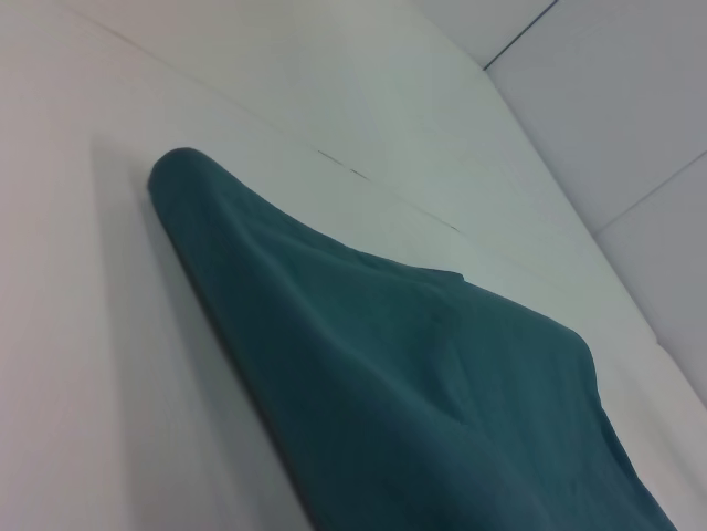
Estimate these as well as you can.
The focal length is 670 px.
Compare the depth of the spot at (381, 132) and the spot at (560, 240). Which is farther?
The spot at (560, 240)
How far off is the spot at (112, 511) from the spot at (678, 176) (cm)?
94.0 cm
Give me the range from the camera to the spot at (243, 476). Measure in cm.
22.0 cm
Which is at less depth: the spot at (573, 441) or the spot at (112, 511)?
The spot at (112, 511)
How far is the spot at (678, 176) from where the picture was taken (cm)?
93.8 cm
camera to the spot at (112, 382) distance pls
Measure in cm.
20.6 cm
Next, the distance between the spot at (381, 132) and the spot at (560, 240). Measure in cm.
35.6 cm
